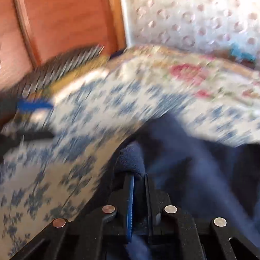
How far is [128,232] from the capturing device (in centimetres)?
6.3

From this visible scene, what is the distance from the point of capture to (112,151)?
23.9 centimetres

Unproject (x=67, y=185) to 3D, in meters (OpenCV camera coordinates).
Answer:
(-0.088, 0.076, 0.205)

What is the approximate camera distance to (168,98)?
31.5 centimetres

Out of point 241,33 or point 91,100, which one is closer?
point 91,100

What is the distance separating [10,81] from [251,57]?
214.2cm

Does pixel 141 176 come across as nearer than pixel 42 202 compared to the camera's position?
Yes

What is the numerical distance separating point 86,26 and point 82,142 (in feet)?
3.428

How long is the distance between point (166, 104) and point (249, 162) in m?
0.185

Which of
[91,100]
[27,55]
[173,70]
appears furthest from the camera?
[173,70]

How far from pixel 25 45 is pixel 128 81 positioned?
73.5cm

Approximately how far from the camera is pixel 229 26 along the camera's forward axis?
1283mm

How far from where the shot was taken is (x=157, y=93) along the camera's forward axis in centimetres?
33.2

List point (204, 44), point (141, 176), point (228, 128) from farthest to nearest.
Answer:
point (204, 44)
point (228, 128)
point (141, 176)

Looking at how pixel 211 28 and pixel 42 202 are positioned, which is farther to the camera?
pixel 211 28

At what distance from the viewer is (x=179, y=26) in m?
1.637

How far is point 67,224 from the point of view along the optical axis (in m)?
0.063

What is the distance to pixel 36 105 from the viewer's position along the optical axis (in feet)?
0.614

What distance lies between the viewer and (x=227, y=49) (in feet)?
4.871

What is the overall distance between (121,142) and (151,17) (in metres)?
2.135

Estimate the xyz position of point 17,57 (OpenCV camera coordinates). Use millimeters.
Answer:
(-613, -400, 658)

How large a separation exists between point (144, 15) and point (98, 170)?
87.98 inches

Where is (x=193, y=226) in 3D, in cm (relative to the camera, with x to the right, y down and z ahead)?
(2.9, 4.3, 6.0)
